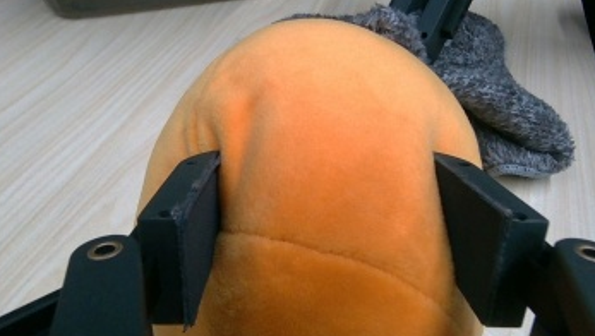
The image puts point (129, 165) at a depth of 0.208 meters.
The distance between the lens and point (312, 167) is 0.082 meters.
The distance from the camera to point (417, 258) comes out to 0.082 meters.
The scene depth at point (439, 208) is 0.088 meters.
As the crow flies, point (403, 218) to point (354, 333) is 0.026 meters.
